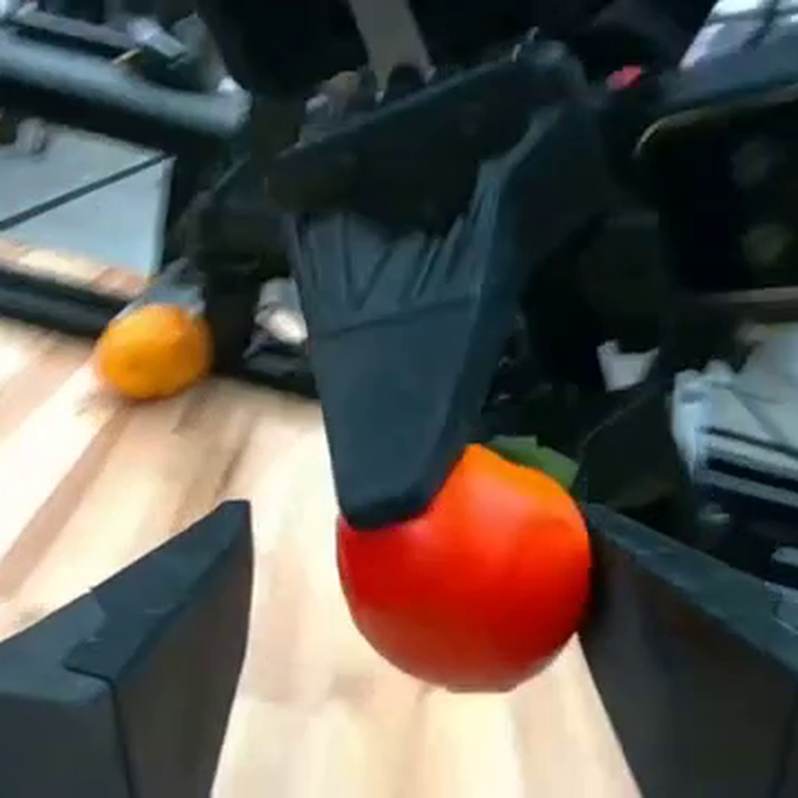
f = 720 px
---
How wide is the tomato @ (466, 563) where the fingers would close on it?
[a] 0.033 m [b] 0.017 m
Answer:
[a]
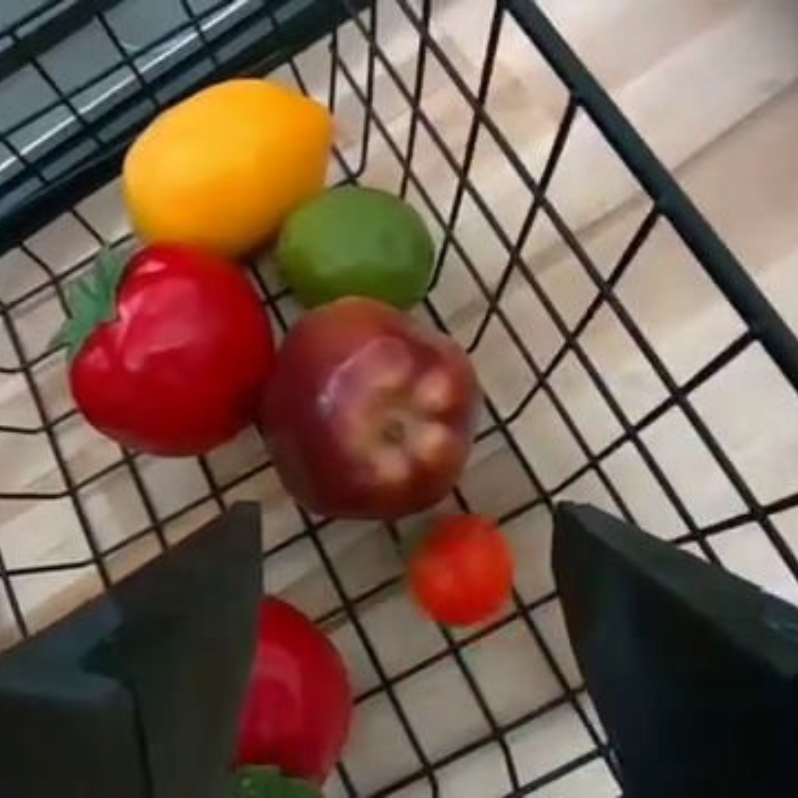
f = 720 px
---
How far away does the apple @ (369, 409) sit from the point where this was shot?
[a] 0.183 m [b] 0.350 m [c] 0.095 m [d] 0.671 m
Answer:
[a]
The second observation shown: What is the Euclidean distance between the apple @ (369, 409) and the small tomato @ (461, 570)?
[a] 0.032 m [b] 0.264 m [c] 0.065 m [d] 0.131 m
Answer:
[c]
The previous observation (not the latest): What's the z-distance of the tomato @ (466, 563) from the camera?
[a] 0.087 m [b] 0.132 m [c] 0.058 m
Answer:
[a]
